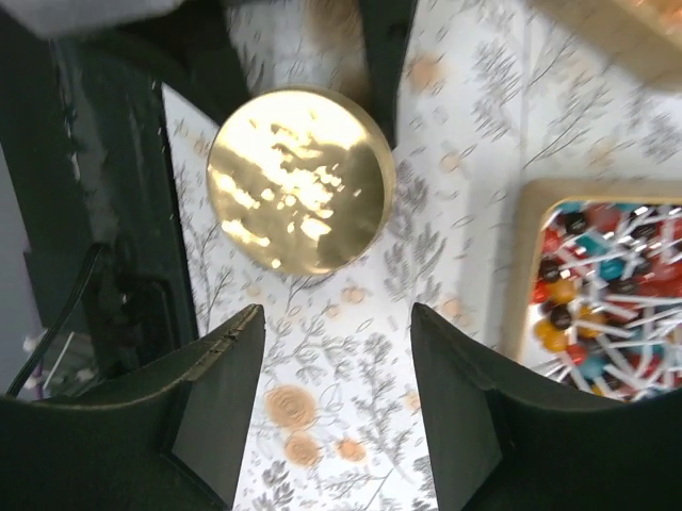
What's the actual width across the gold lid? No need to be exact.
around 8 cm
How far back from the lens is the tan box at (544, 194)? No need to be exact.
around 20 cm
